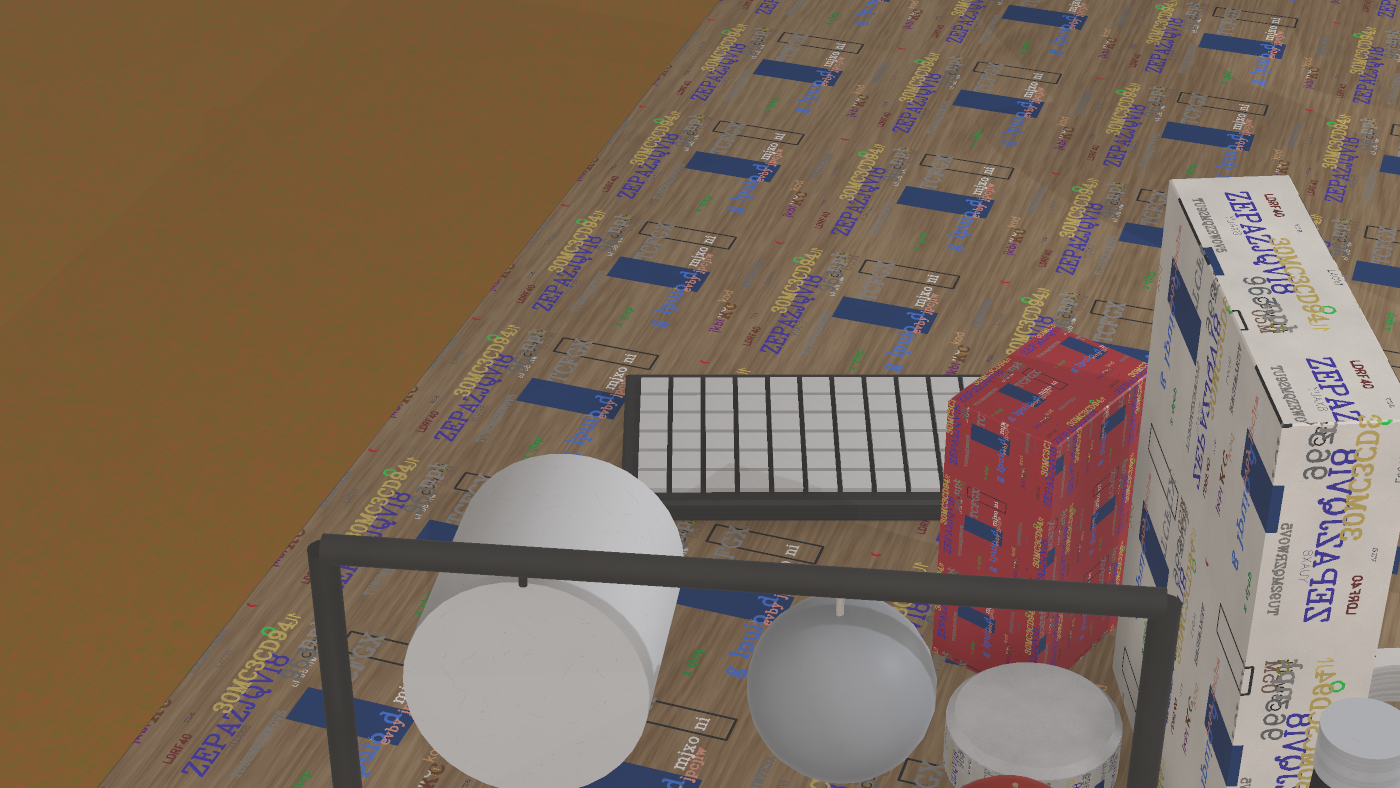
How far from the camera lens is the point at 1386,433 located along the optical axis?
3.256 ft

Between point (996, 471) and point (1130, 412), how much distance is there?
76 mm

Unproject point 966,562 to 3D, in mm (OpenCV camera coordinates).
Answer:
(133, 84, 1275)

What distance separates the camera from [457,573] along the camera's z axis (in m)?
0.906

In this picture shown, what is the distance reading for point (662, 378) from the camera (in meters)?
1.503

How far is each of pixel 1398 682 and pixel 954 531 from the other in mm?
238

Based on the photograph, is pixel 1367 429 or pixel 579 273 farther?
pixel 579 273

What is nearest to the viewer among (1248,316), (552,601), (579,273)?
(552,601)

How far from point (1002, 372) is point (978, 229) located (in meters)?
0.442

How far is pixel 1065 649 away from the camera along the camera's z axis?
1.295 m

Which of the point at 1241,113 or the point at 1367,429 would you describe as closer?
the point at 1367,429

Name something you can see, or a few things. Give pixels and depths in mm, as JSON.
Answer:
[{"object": "box", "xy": [1038, 493], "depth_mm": 1221}, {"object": "can", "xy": [1032, 728], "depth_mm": 1219}]

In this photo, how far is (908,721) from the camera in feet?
2.854

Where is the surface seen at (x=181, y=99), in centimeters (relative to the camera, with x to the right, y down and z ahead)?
(-65.9, -37.4, 323.3)

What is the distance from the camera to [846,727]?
2.828ft

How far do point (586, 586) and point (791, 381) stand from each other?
622 mm

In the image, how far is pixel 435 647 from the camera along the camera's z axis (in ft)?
2.947

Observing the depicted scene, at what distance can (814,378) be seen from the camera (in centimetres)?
150.3
